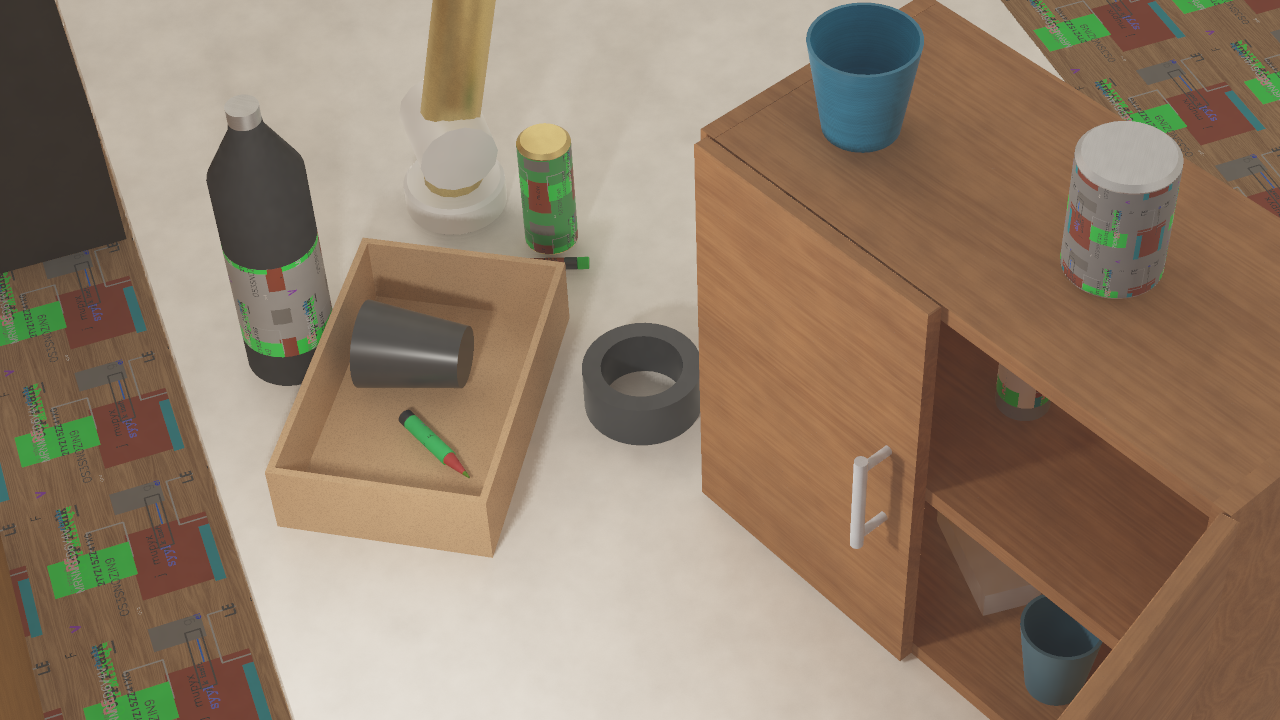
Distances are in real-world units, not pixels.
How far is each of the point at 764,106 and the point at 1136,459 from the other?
1.413ft

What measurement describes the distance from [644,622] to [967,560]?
28.1 cm

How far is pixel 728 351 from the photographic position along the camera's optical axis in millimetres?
1903

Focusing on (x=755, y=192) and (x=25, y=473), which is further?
(x=25, y=473)

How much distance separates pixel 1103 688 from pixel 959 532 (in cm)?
57.1

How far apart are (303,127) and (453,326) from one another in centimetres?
42.1

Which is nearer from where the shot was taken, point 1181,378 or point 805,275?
point 1181,378

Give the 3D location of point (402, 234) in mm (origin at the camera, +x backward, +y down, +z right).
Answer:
(-2327, -127, -239)

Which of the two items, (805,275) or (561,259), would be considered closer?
(805,275)

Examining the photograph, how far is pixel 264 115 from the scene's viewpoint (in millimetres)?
2460

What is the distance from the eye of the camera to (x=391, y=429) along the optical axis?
2145mm

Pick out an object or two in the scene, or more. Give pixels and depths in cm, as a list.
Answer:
- cup (863, 50): 177.0 cm
- can (1120, 209): 157.7 cm

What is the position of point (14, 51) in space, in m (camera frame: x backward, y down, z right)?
(-3.321, -0.444, -0.900)

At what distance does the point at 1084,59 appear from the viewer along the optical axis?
3.86 m

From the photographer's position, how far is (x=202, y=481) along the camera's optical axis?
3.29 metres

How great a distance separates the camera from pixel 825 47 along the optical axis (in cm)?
175.5

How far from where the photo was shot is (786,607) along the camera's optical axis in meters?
1.99

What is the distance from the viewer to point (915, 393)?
5.600 ft
